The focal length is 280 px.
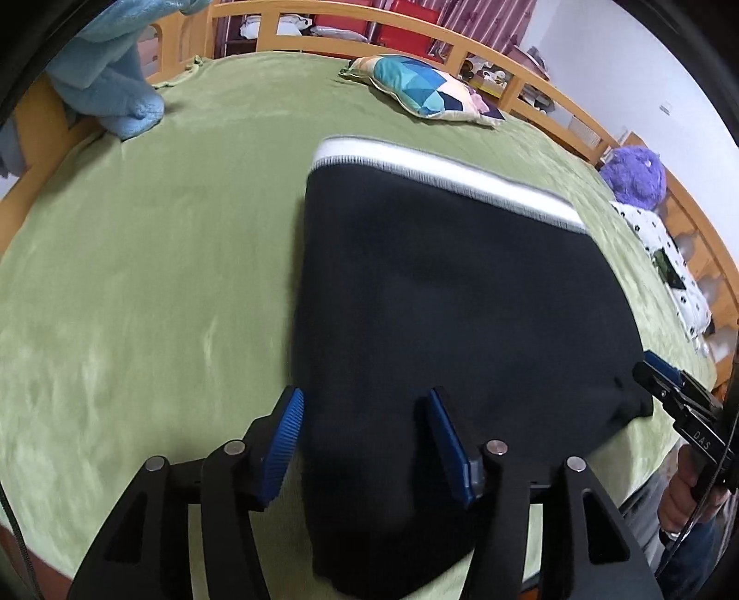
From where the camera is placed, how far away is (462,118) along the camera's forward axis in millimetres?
509

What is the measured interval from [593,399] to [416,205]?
0.19m

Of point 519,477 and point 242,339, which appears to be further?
point 242,339

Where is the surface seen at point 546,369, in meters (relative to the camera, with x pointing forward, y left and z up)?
(0.157, -0.118, -0.031)

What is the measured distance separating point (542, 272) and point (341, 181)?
0.558ft

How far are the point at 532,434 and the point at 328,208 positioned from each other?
18.8 cm

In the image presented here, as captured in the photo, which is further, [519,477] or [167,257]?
[167,257]

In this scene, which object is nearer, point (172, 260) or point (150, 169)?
point (172, 260)

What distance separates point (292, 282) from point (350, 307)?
77 millimetres

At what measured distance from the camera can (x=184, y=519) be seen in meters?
0.05

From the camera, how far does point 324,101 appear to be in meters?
0.42

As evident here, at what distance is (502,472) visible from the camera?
0.06 meters

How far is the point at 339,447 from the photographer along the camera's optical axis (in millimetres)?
115

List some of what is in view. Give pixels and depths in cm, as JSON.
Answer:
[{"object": "green bed", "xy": [138, 277], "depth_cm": 17.3}]

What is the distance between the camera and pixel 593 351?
169mm

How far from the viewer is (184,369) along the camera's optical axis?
15.3 centimetres

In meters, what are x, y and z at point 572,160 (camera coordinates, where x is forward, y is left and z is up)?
(0.842, -0.902, 0.699)

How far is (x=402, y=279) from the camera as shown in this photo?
16.4 cm
